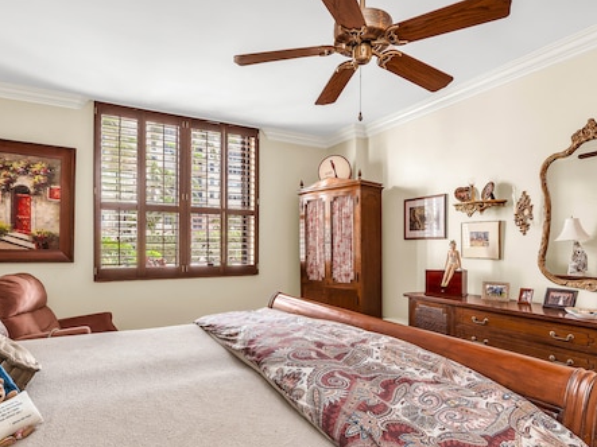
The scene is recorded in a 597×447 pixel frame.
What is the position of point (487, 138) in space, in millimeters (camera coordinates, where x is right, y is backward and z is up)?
(1577, -3368, 707)

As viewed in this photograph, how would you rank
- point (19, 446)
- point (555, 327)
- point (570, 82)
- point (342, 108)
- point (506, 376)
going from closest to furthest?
point (19, 446) → point (506, 376) → point (555, 327) → point (570, 82) → point (342, 108)

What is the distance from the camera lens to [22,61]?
10.1ft

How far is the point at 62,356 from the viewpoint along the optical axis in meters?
1.74

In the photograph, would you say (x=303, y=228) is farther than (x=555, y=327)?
Yes

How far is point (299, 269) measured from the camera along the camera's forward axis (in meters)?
4.83

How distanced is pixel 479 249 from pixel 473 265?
160mm

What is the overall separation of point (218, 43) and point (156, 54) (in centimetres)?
51

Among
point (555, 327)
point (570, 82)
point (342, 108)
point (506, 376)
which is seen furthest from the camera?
point (342, 108)

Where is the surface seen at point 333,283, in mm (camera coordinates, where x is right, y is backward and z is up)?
(377, -4244, -656)

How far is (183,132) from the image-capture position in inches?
168

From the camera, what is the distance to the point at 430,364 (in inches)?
47.9

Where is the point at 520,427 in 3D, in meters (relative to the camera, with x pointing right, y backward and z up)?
(0.51, -0.89, -0.47)

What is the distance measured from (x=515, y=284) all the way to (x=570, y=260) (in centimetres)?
45

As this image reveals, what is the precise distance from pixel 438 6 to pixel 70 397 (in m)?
2.71

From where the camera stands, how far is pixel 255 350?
4.87 feet

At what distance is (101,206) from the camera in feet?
12.6

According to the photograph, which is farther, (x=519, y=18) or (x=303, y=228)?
(x=303, y=228)

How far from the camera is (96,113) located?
3860 mm

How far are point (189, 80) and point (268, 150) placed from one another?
4.98 feet

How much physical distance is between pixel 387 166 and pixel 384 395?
363 centimetres

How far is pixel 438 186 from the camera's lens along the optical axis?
3.78 meters

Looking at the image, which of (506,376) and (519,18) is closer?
(506,376)
